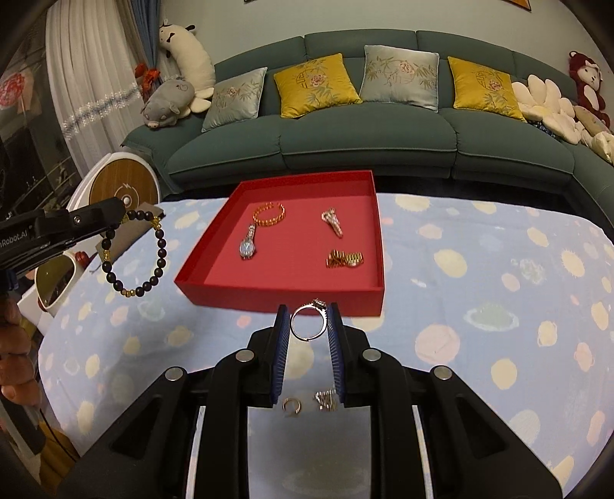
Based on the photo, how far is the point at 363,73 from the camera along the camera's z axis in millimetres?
1013

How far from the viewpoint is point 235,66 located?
124.7 cm

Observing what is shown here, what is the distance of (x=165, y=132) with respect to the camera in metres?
1.073

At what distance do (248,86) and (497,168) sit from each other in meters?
1.335

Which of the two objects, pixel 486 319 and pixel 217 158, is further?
pixel 217 158

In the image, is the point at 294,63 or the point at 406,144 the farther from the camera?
the point at 294,63

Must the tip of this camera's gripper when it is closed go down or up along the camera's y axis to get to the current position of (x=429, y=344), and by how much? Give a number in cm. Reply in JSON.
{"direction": "down", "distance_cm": 5.7}

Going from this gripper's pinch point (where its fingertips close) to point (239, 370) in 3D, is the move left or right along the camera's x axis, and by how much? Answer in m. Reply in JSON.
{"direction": "left", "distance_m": 0.023}

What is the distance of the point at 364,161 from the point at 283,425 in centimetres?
85.4

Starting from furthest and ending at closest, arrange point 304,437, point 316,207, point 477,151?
point 477,151
point 316,207
point 304,437

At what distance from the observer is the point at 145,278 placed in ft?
1.134

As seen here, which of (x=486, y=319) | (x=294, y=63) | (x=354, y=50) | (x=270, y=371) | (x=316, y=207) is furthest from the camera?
(x=294, y=63)

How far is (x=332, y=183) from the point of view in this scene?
1.274 ft

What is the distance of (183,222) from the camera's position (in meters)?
0.458

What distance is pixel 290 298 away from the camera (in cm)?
22.8

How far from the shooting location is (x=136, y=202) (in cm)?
98.1

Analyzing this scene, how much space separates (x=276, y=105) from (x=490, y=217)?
127.2 centimetres

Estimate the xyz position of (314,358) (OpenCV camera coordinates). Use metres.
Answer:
(0.007, 0.106, 0.211)

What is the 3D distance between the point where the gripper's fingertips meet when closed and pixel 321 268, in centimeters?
16.6

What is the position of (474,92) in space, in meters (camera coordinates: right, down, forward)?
(0.834, -0.779, 0.751)

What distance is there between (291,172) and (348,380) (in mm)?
993

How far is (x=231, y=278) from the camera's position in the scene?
30.9 centimetres

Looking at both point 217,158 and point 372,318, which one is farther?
point 217,158

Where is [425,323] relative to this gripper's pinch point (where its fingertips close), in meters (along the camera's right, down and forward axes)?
(0.120, 0.039, 0.082)

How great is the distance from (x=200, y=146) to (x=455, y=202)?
45.31 inches

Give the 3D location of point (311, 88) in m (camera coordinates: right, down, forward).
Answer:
(0.023, -0.818, 1.008)

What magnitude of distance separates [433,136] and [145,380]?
100.9 centimetres
